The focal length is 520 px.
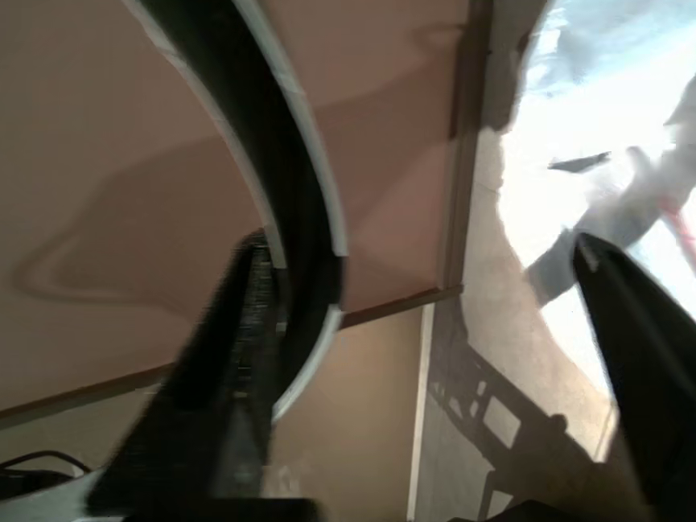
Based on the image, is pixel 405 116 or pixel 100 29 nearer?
pixel 100 29

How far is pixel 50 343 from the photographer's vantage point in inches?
23.68

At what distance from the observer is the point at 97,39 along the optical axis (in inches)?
19.70

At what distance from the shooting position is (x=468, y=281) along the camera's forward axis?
2.543ft

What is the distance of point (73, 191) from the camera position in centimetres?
54.6

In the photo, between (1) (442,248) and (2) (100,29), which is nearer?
(2) (100,29)

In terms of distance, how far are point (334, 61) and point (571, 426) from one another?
1.764 ft

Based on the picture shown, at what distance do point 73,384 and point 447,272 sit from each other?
0.53 metres

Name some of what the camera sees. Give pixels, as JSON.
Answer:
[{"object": "hoop", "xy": [280, 137]}]

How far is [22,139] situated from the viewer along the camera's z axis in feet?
1.66

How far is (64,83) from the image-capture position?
1.655 ft

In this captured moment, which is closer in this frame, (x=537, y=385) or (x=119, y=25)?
(x=119, y=25)

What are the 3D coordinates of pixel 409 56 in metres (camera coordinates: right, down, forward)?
(0.080, -0.260, 0.657)

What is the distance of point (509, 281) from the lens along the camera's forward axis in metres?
0.69

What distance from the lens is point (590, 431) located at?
1.987ft

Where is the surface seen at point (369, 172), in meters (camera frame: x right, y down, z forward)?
(0.031, -0.120, 0.704)

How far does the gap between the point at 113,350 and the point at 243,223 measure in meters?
0.21

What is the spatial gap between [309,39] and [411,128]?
0.611 feet
